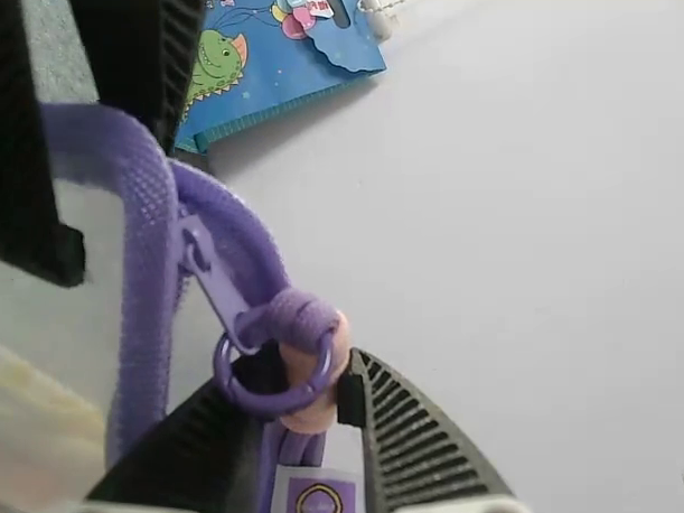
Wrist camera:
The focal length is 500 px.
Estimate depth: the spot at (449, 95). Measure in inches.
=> 22.5 inches
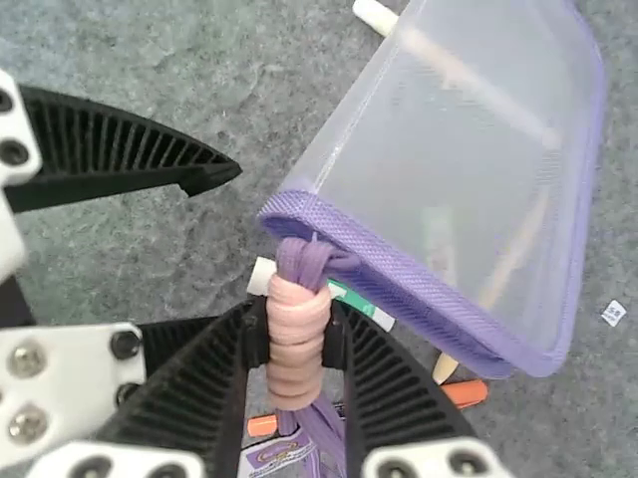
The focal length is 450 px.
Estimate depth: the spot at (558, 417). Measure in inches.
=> 11.3 inches
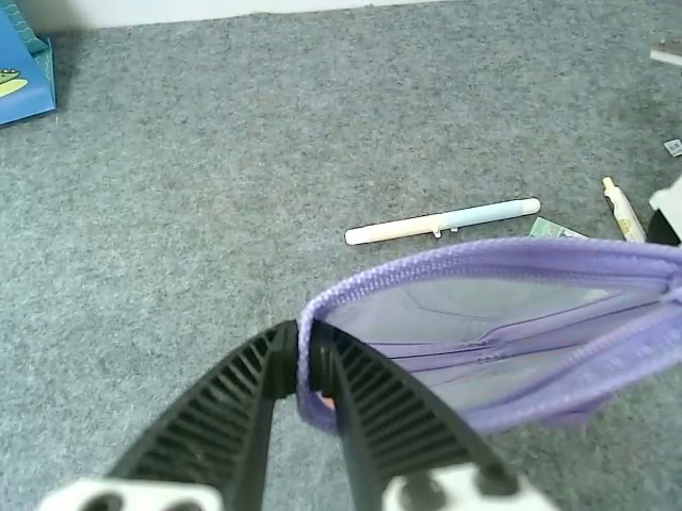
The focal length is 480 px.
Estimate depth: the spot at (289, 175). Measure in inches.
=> 13.5 inches
